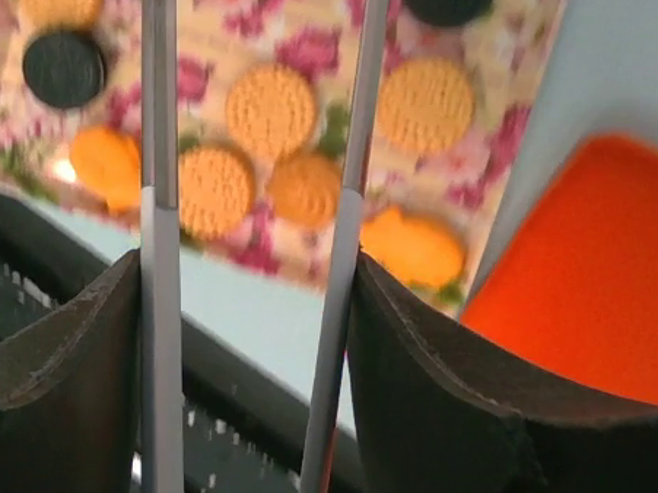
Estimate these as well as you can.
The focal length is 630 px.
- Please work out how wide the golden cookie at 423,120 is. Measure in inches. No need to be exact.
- roughly 2in
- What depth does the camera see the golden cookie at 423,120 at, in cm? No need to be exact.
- roughly 32cm
